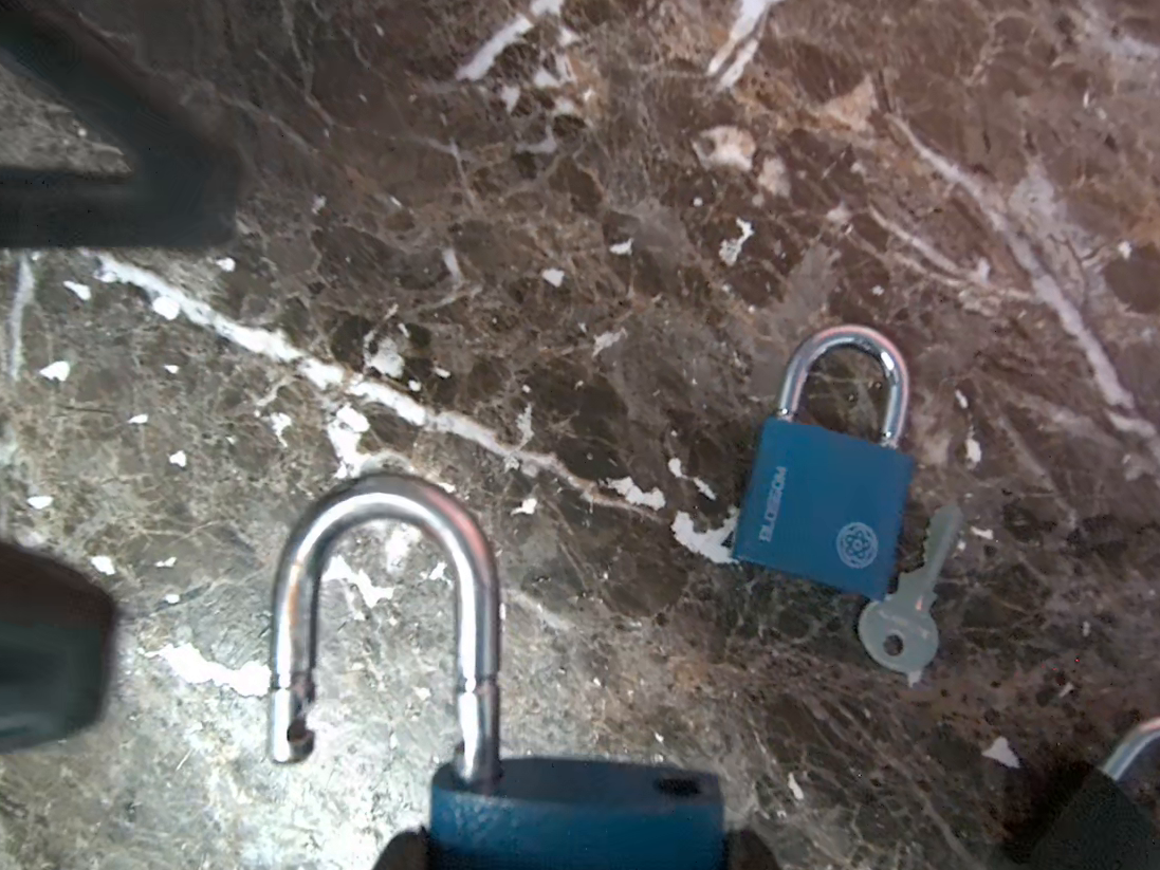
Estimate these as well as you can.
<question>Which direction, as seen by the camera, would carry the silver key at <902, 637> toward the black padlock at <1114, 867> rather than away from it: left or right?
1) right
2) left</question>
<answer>1) right</answer>
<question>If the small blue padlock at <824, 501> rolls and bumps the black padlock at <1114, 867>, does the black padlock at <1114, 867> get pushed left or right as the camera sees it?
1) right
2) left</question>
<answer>1) right</answer>
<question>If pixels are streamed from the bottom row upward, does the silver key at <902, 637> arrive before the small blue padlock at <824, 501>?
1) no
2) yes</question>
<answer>2) yes</answer>
